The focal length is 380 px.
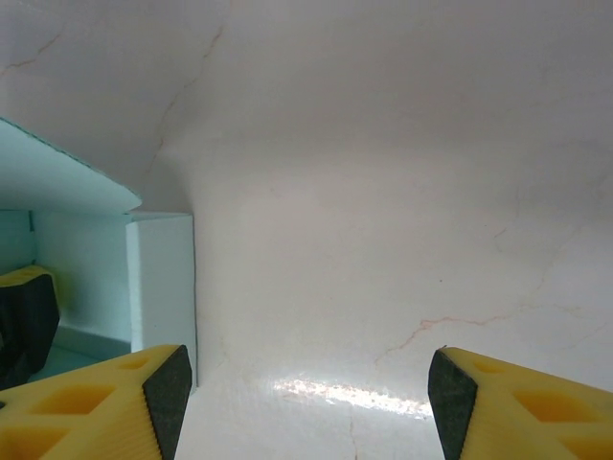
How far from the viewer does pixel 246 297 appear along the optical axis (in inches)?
7.59

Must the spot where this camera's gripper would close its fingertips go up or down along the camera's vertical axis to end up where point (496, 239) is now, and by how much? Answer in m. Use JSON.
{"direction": "up", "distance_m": 0.030}

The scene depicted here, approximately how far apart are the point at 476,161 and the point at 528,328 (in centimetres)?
6.5

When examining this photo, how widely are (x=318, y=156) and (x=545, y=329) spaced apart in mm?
112

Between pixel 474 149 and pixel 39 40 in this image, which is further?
pixel 39 40

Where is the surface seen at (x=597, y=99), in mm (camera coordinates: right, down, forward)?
(97, -43, 124)

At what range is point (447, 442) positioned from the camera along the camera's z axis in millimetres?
83

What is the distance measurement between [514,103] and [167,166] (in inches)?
6.61

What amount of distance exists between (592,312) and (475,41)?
10.5cm

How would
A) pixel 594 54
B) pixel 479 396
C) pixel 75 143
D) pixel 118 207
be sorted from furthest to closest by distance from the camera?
pixel 75 143 > pixel 118 207 > pixel 594 54 > pixel 479 396

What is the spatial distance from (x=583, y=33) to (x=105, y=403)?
0.17 m

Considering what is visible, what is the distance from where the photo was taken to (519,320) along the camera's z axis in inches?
5.52

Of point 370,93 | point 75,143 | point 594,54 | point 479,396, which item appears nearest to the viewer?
point 479,396

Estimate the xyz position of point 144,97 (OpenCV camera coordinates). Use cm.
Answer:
(-9.0, -7.4, 20.9)

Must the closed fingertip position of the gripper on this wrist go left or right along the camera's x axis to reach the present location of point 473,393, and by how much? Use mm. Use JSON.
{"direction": "right", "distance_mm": 31}

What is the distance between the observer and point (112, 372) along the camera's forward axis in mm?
75

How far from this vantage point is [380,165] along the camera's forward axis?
6.16 inches

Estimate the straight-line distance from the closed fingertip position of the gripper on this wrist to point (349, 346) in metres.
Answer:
0.08

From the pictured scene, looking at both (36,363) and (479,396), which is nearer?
(479,396)

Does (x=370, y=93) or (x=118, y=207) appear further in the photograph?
(x=118, y=207)

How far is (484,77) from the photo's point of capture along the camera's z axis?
137 millimetres

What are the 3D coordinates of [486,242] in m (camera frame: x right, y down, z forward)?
(0.069, 0.005, 0.142)

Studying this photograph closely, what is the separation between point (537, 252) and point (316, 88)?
4.33 inches

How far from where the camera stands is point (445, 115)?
0.14 m

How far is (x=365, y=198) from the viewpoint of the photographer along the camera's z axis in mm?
161

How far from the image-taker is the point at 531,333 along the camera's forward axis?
13.9cm

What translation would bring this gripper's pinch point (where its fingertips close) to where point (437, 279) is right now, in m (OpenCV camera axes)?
(0.052, -0.014, 0.058)
